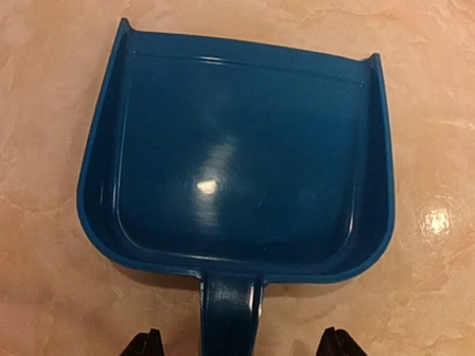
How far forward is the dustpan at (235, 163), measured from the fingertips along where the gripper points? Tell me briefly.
Looking down the gripper's axis, the fingertips are behind the dustpan at (235, 163) by 74mm.
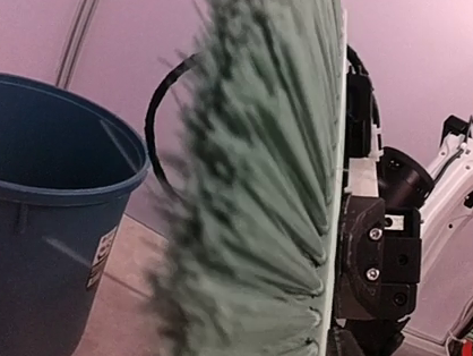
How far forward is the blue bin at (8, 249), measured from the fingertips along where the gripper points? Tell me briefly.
Looking down the gripper's axis, the fingertips are behind the blue bin at (8, 249) by 110mm.
